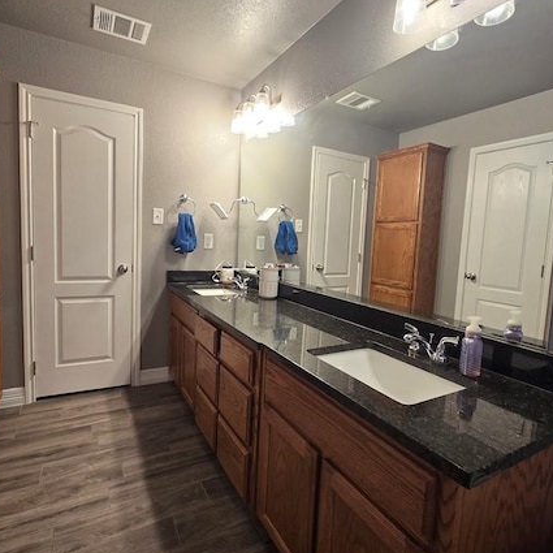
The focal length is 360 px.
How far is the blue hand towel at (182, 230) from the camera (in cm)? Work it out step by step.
Endpoints: (184, 211), (184, 254)
True span ≈ 32.9 cm
Apparent span = 254 - 211 = 43 px
Depth = focal length * true span / apparent span = 360 * 32.9 / 43 = 275.4 cm
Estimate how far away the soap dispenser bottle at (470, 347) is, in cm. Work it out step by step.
Endpoints: (474, 316), (469, 377)
True span ≈ 18.6 cm
Apparent span = sqrt((474 - 469)^2 + (377 - 316)^2) = 61 px
Depth = focal length * true span / apparent span = 360 * 18.6 / 61 = 109.8 cm
